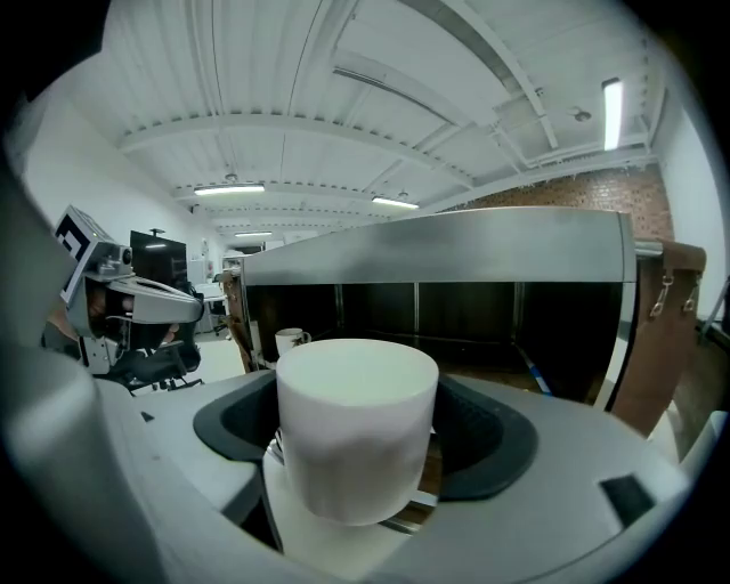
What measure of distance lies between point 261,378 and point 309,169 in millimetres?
3341

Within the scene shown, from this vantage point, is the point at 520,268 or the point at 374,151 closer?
the point at 520,268

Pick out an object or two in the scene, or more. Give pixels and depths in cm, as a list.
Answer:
- white mug [290, 339]: 41.5 cm
- plain white cup [356, 429]: 6.3 cm

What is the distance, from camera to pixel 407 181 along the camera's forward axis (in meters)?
3.147

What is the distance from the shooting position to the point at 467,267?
0.551 feet

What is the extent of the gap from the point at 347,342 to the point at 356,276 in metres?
0.135

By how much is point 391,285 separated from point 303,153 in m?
2.647

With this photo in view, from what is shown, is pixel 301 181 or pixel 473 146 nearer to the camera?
pixel 473 146

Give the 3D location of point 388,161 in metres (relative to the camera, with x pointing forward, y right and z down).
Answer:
(2.453, 0.451, -2.142)

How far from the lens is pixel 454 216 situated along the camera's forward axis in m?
0.165

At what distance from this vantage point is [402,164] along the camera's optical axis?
2.523 m

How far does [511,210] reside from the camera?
0.135 metres

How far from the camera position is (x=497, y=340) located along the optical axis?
49.4 cm

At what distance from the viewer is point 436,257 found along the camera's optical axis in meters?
0.183

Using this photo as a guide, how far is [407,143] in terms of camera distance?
2006 millimetres

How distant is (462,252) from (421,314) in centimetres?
49.4

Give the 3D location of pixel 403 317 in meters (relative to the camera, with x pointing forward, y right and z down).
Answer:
(0.667, 0.167, 0.110)

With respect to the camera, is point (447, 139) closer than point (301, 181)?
Yes
